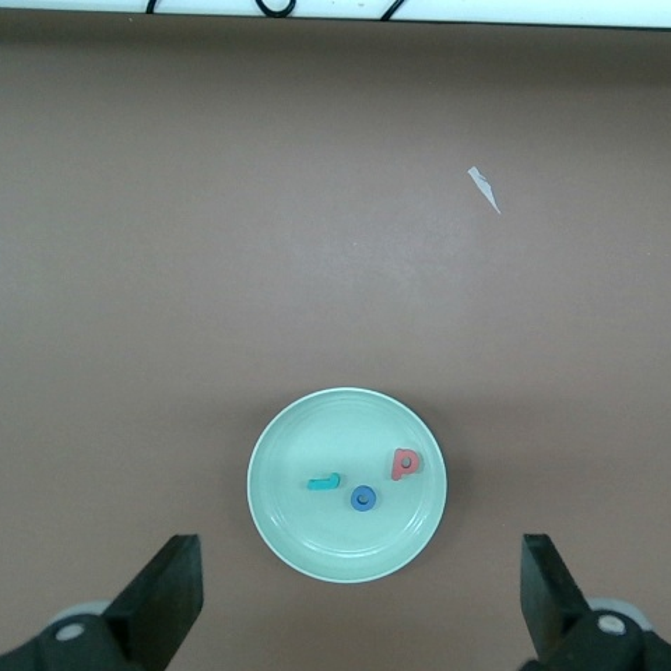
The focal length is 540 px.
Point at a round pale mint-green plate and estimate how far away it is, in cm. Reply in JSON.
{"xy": [347, 432], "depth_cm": 55.7}
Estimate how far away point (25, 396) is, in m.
0.55
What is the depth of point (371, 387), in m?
0.56
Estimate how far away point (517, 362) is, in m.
0.56
